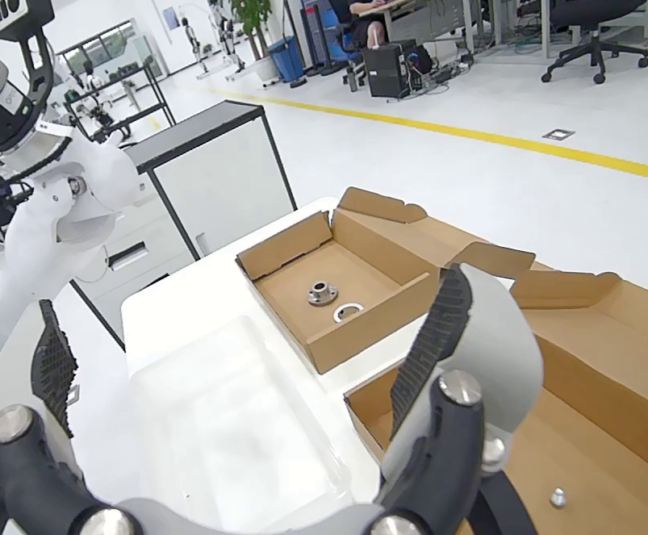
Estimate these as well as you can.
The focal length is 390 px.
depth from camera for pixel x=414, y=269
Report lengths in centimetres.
About 64.4 cm
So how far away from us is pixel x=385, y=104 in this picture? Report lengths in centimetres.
About 374.5 cm
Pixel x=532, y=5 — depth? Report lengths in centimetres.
About 403.0 cm
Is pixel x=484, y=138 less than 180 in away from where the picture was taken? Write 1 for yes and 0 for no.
1
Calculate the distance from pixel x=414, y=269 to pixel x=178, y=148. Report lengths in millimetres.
About 732 mm
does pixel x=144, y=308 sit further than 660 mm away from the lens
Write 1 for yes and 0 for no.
1
